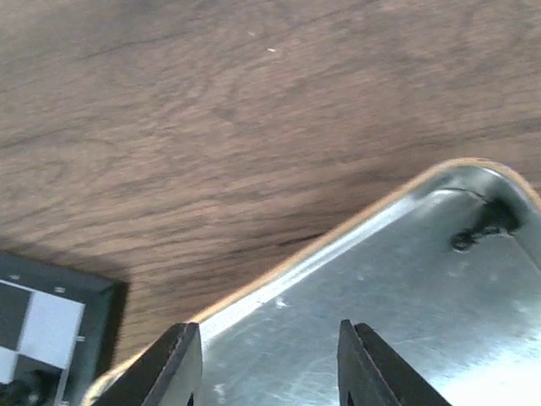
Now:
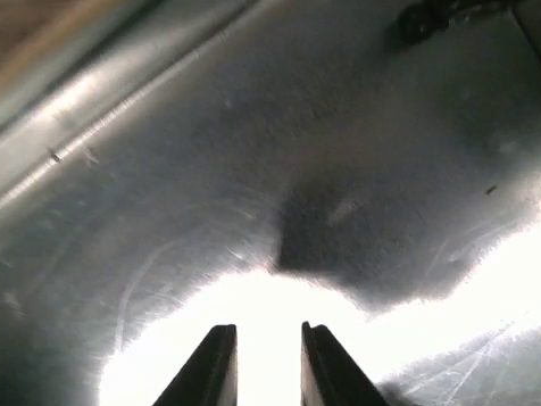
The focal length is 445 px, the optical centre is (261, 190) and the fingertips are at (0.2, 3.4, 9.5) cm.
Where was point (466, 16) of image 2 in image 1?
[489, 238]
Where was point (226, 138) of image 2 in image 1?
[359, 296]
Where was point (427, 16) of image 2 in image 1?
[467, 238]
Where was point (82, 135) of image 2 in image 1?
[278, 291]
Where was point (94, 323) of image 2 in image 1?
out of view
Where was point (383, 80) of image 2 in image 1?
[445, 269]
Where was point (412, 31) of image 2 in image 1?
[459, 245]
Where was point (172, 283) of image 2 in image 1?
[322, 385]
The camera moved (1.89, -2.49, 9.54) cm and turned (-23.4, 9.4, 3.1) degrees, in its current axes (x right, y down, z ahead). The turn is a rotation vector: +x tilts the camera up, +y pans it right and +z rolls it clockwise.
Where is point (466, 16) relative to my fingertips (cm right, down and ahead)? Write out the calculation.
In image 1: (489, 238)
Lens distortion: small
With the camera's turn undone = (489, 238) rotated by (23.4, -9.4, -3.1) degrees = (408, 44)
Parallax in x = 408 - 466 = -58 px
Pixels from centre = 408 - 261 = 147 px
Depth = (focal length * move right - pixels from centre * move ahead) / parallax = (445 * 1.89 - 147 * 9.54) / (-58) = (841.05 - 1402.38) / (-58) = -561.33 / (-58) = 9.7 cm
Right of the camera = (x - centre x) * depth / focal length = (466 - 261) * 9.7 / 445 = 4.5 cm
Down from the camera = (y - centre y) * depth / focal length = (16 - 190) * 9.7 / 445 = -3.8 cm
From the fingertips = (right, down, depth) - fingertips = (4.5, -3.8, 9.7) - (0.2, 3.4, 9.5) = (4.3, -7.2, 0.2) cm
Between the fingers? no
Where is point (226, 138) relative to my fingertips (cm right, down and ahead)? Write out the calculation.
In image 1: (359, 296)
Lens distortion: small
With the camera's turn undone = (359, 296) rotated by (23.4, -9.4, -3.1) degrees = (283, 108)
Parallax in x = 283 - 226 = 57 px
Pixels from centre = 283 - 261 = 22 px
Depth = (focal length * move right - pixels from centre * move ahead) / parallax = (445 * 1.89 - 22 * 9.54) / 57 = (841.05 - 209.88) / 57 = 631.17 / 57 = 11.1 cm
Right of the camera = (x - centre x) * depth / focal length = (226 - 261) * 11.1 / 445 = -0.9 cm
Down from the camera = (y - centre y) * depth / focal length = (138 - 190) * 11.1 / 445 = -1.3 cm
From the fingertips = (right, down, depth) - fingertips = (-0.9, -1.3, 11.1) - (0.2, 3.4, 9.5) = (-1.1, -4.7, 1.6) cm
Between the fingers? no
